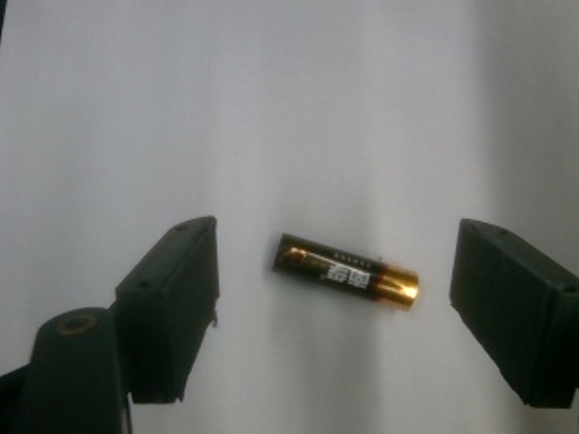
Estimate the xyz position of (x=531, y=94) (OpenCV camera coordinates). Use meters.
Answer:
(0.098, -0.049, 0.156)

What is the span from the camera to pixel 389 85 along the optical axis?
15.3cm

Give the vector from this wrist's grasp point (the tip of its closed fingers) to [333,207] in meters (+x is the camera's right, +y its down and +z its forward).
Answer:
(0.005, -0.010, 0.032)

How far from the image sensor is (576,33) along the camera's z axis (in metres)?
0.161

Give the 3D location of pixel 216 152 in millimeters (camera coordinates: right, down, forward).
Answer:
(-27, -24, 145)

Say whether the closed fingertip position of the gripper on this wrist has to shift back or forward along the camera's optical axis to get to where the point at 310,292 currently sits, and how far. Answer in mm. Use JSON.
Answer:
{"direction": "forward", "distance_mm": 27}

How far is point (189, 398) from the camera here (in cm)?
13.1

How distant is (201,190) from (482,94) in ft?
0.380

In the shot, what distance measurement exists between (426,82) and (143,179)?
11.4cm

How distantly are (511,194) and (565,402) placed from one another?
0.097 metres

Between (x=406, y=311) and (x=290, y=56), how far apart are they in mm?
105

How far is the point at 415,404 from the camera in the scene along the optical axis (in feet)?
0.442

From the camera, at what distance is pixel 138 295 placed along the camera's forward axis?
0.065m

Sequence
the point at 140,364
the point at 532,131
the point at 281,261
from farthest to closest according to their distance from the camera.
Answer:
the point at 532,131
the point at 281,261
the point at 140,364

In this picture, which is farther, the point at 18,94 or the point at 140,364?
the point at 18,94

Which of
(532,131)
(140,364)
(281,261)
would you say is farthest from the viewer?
(532,131)

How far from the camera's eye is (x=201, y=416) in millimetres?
130

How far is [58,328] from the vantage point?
0.212ft

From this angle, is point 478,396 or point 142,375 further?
point 478,396

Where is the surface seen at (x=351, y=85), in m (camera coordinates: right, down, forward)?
(0.024, -0.051, 0.152)

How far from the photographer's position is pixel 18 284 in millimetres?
135

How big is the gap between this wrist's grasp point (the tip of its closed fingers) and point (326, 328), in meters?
0.041

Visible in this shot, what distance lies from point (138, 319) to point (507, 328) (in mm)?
69

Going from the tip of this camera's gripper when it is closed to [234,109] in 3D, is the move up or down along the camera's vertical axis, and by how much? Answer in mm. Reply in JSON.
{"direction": "up", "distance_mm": 47}

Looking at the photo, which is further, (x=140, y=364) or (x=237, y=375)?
(x=237, y=375)

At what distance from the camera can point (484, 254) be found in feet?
0.273
